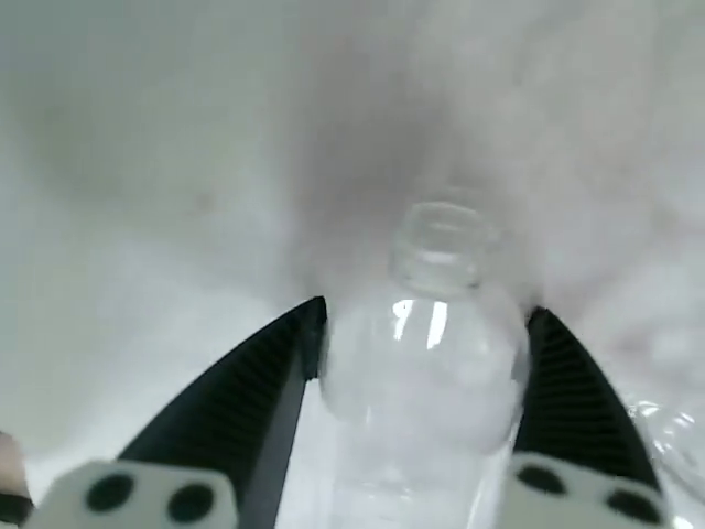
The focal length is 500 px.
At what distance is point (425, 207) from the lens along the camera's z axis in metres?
0.120

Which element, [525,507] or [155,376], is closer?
[525,507]

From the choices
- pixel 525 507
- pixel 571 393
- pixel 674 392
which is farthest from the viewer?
pixel 674 392

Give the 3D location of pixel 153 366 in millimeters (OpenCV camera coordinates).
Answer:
(-57, 28, 139)

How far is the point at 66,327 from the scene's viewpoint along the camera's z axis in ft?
0.439

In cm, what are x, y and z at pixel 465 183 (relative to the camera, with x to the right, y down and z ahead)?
(2.5, -1.9, 11.7)

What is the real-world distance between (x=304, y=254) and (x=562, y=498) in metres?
0.079

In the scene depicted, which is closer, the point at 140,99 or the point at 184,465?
the point at 184,465

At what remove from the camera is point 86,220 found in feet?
0.402

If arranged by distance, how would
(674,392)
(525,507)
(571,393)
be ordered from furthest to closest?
(674,392), (571,393), (525,507)

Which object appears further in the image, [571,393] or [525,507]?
[571,393]

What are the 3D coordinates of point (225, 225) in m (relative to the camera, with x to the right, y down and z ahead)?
(-0.033, -0.010, 0.122)

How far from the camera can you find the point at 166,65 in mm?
106

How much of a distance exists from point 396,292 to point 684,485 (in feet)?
0.356

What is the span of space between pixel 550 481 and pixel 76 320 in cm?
12.0

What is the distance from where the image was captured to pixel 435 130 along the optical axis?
0.111 meters

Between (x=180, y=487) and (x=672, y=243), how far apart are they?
117mm

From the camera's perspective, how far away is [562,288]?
127 mm

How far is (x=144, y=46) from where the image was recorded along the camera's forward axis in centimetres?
10.4

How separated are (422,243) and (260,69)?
0.054 metres

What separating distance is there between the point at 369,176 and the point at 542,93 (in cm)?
4.1

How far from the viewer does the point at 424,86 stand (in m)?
0.107

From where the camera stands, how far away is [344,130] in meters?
0.111
